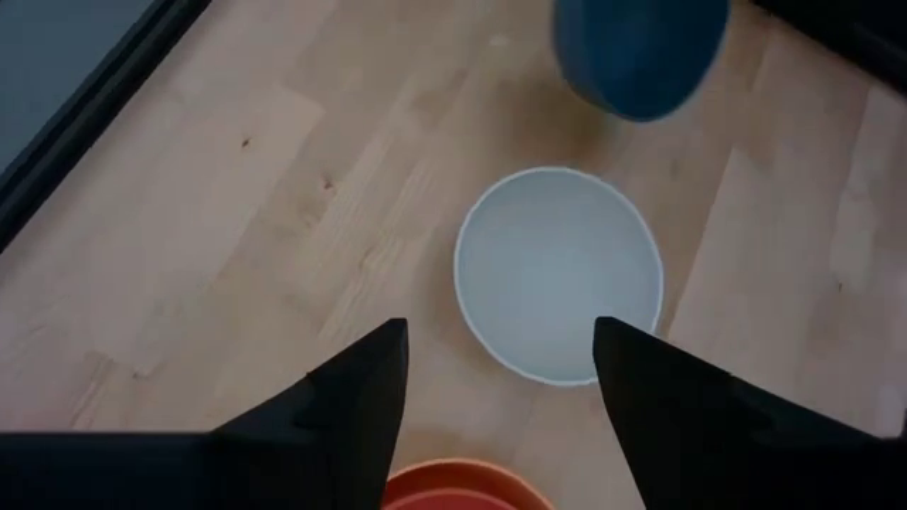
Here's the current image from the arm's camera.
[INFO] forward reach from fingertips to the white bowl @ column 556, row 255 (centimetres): 28
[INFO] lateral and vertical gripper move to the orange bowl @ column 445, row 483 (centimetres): 2 left, then 21 down
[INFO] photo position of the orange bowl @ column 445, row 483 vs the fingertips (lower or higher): lower
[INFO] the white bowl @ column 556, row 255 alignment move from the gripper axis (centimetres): 7 right, then 8 down
